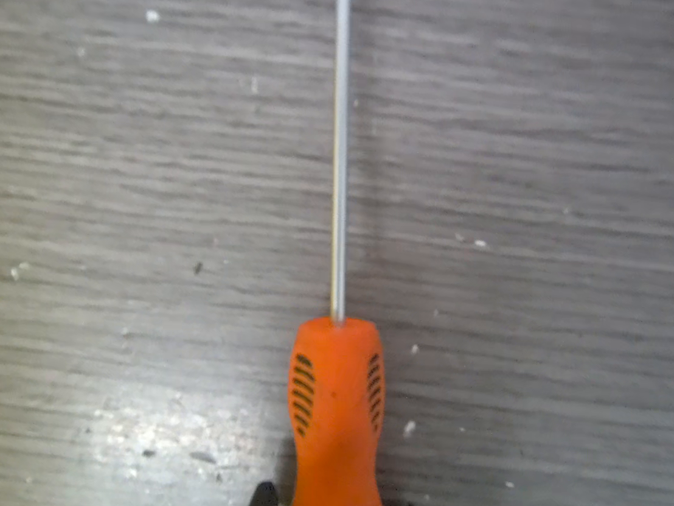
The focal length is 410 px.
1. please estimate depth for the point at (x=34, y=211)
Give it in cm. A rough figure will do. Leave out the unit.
9
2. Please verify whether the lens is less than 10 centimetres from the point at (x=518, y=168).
yep
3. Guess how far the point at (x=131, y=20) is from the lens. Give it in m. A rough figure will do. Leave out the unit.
0.08
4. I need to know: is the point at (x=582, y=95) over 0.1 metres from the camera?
nope
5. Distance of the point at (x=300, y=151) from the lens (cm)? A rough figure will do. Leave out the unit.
8
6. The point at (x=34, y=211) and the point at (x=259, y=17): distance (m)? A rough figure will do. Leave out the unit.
0.06
